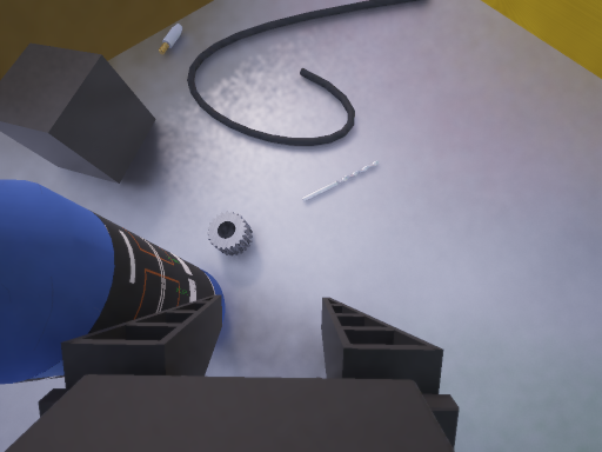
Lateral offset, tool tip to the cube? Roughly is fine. left 5 inches
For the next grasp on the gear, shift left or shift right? left
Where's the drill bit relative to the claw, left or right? right
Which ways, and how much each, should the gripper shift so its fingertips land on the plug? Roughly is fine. left 4 inches, up 7 inches and forward 7 inches
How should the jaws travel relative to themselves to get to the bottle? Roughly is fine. left 2 inches, up 1 inch and back 2 inches
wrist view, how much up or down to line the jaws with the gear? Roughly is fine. up 1 inch
